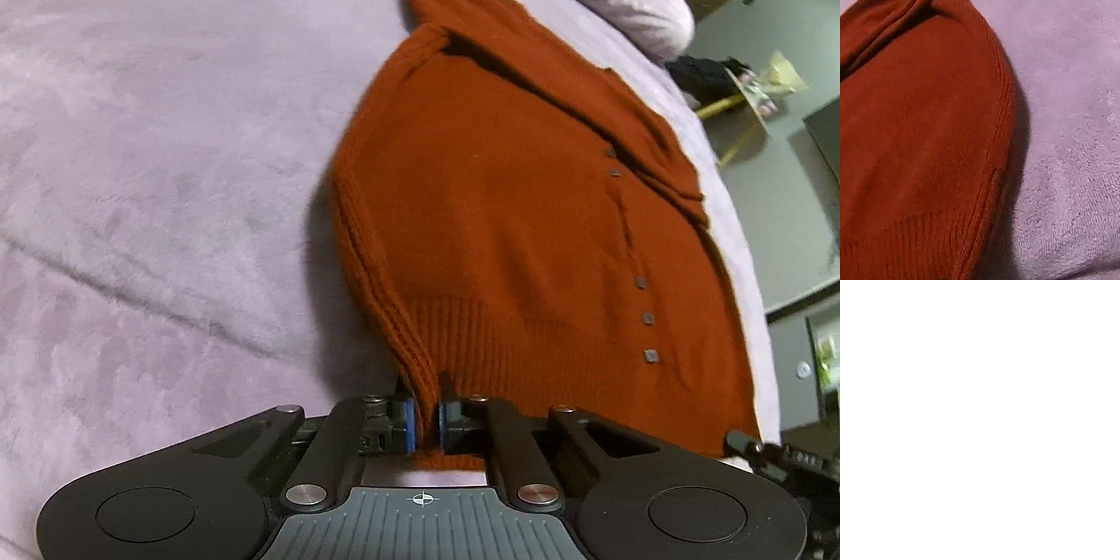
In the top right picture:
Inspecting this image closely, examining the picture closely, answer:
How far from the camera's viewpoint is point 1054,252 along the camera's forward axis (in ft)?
0.44

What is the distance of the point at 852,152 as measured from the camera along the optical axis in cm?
24.8

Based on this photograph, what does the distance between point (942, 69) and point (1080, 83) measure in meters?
0.11

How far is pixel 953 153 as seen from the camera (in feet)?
0.59

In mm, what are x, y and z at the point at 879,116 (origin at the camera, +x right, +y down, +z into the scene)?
(-74, -19, 254)

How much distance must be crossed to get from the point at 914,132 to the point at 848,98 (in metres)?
0.12

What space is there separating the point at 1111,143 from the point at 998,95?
0.07 meters

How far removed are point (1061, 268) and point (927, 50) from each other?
0.20 m

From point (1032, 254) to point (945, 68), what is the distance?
5.87 inches

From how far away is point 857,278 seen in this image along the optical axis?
0.18 m

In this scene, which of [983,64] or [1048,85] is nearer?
[1048,85]

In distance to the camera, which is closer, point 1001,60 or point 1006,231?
point 1006,231

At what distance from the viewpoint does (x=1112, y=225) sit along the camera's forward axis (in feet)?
0.42

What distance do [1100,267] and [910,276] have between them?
90 millimetres

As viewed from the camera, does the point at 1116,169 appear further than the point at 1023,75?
No

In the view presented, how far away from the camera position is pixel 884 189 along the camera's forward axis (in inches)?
8.01

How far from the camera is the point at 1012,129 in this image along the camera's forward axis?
6.36 inches

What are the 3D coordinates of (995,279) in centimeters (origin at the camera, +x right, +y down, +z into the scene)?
(0.7, 5.8, 13.9)

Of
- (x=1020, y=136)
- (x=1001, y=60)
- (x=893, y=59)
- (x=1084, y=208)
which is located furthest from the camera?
(x=893, y=59)

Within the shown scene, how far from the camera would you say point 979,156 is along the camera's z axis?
17.0cm

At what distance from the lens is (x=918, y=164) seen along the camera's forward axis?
0.19 metres

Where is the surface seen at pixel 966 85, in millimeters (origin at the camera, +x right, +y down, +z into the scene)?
(-8, -34, 212)

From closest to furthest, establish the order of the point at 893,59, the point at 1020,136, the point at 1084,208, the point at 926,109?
the point at 1084,208
the point at 1020,136
the point at 926,109
the point at 893,59
